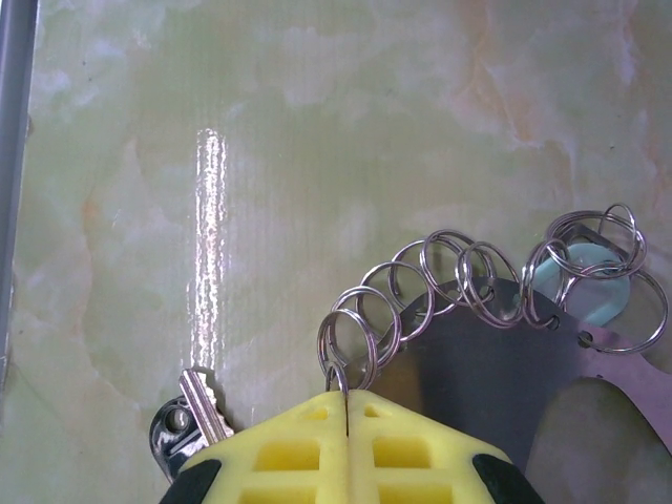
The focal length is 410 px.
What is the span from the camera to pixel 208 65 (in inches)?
5.19

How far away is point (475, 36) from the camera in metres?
0.127

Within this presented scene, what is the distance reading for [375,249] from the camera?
0.121m

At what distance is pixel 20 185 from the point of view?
5.26 inches

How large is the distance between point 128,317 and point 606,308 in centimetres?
13.8

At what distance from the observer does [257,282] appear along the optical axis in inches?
4.81

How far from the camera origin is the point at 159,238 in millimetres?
126

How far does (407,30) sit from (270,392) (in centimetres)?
11.8

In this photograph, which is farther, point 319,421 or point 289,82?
point 289,82

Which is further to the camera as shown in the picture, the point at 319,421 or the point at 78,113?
the point at 78,113

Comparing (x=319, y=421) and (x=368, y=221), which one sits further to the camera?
(x=368, y=221)

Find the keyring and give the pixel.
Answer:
(452, 278)

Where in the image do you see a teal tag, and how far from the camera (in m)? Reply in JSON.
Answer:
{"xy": [580, 286], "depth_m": 0.112}

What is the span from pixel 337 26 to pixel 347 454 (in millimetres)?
123

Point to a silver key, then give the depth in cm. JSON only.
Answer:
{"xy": [204, 403], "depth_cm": 11.8}

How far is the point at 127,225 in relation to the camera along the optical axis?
12.7cm

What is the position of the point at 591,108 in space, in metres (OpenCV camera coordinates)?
(0.076, -0.043, 0.121)

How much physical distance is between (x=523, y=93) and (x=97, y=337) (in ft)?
0.491

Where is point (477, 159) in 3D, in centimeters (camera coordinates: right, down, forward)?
(4.1, -2.8, 12.2)

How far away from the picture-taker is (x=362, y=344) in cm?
11.7
